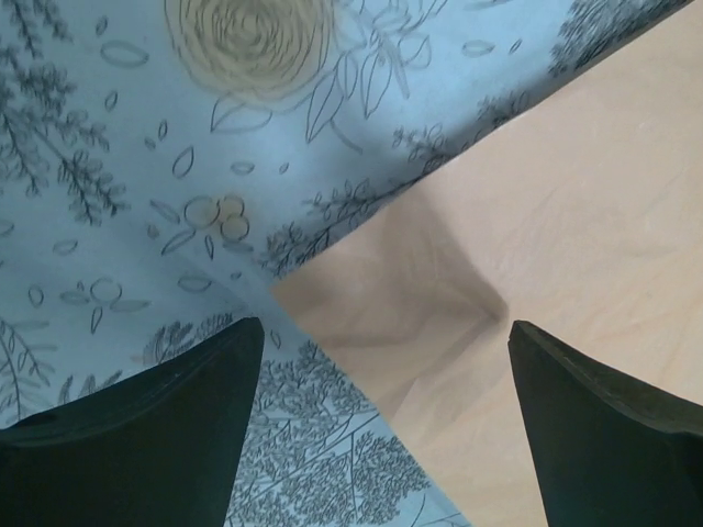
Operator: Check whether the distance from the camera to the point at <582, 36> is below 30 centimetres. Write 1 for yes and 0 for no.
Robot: 1
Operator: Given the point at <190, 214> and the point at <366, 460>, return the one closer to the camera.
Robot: The point at <190, 214>.
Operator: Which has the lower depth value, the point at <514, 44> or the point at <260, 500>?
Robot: The point at <514, 44>.
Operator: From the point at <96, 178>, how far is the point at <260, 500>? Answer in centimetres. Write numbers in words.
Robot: Fourteen centimetres.
